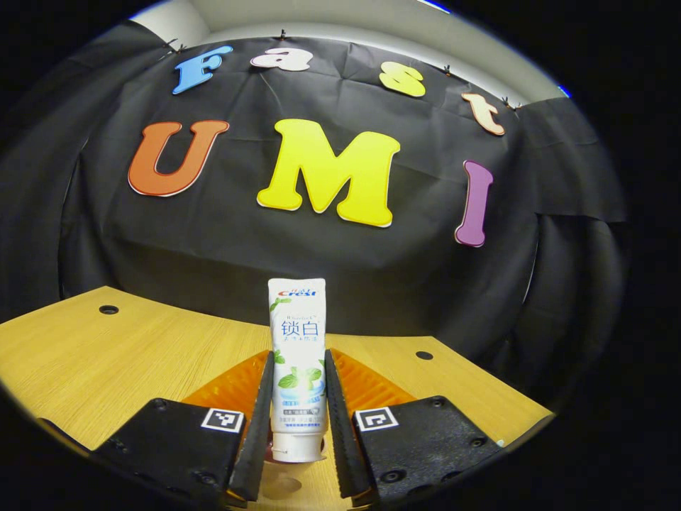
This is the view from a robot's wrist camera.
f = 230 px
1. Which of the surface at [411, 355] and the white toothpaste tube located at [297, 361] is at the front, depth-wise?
white toothpaste tube located at [297, 361]
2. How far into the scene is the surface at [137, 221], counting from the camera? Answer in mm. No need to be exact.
419
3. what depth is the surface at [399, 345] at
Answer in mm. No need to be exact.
558
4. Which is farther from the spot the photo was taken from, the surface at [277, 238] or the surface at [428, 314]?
surface at [428, 314]
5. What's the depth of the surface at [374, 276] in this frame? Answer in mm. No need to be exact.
597
